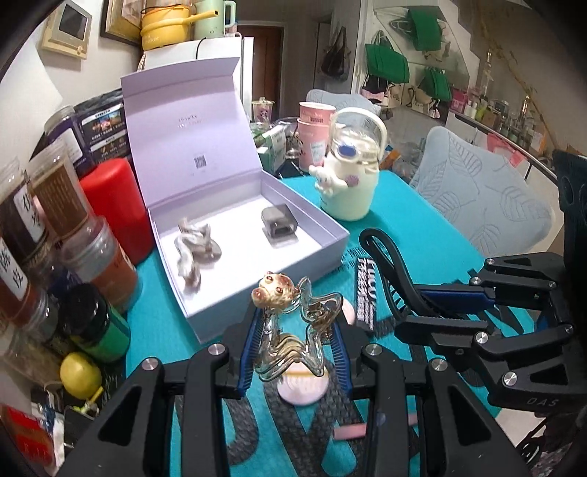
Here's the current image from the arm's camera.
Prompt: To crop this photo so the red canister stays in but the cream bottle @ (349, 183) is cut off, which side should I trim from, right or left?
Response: right

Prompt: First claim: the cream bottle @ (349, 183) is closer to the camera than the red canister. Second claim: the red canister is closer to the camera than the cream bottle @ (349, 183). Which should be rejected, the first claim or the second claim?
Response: the first claim

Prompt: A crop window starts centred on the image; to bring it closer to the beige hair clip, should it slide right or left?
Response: left

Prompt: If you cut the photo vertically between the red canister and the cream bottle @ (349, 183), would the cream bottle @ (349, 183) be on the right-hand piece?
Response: yes

